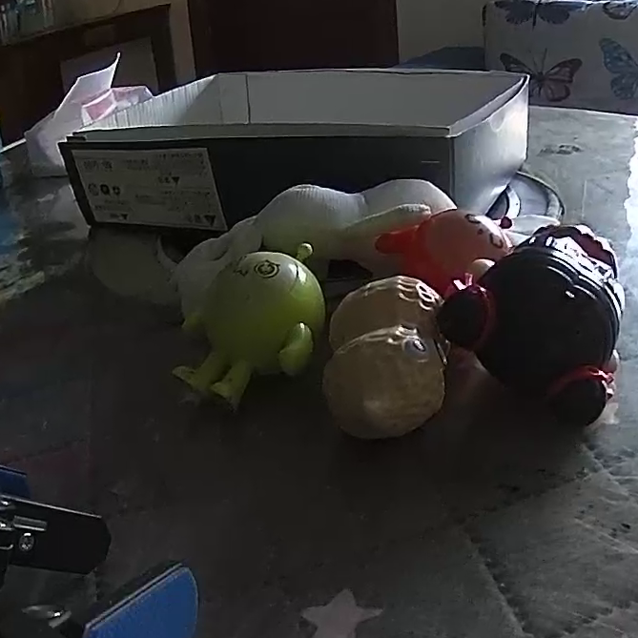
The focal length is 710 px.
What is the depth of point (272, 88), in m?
0.546
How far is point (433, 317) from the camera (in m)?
0.248
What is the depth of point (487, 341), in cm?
24.4
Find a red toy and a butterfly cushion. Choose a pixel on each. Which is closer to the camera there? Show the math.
Red toy: pixel (438, 251), depth ~ 28.5 cm
Butterfly cushion: pixel (634, 57), depth ~ 152.5 cm
Comparison: 28.5 < 152.5
Closer: red toy
